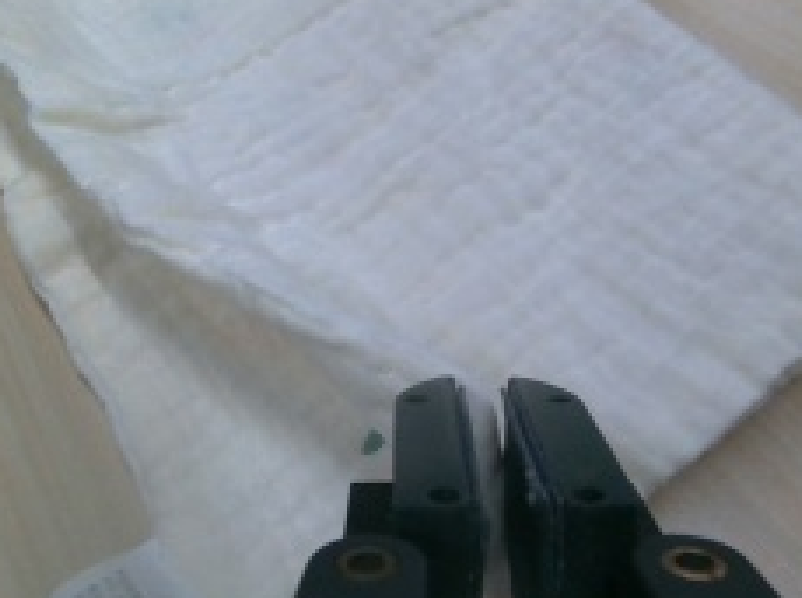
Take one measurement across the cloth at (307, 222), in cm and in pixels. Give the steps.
Physical size ≈ 15.4 cm
Endpoints: (58, 319), (727, 60)
Apparent size = sqrt((727 - 58)^2 + (319 - 60)^2) = 717 px
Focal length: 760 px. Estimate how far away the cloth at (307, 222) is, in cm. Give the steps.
Depth = focal length * physical size / apparent size = 760 * 15.4 / 717 = 16.3 cm
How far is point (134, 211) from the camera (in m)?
0.162
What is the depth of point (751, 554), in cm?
12.3
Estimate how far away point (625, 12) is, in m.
0.175
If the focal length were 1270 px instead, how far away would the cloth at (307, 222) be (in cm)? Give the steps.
Depth = focal length * physical size / apparent size = 1270 * 15.4 / 717 = 27.3 cm
